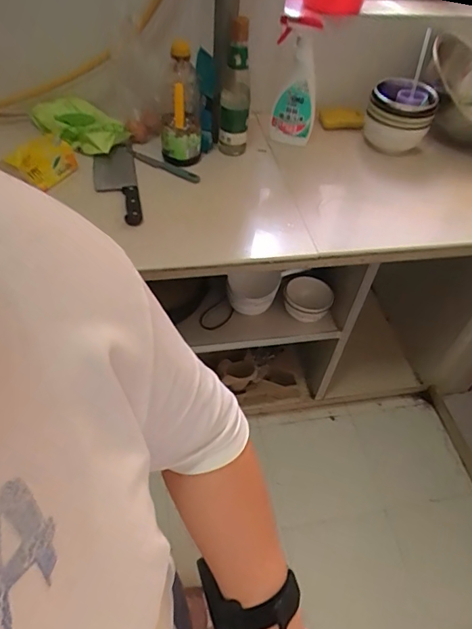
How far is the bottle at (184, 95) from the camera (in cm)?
90.4
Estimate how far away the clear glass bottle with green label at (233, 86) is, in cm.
91.6
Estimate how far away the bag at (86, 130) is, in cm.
98.4
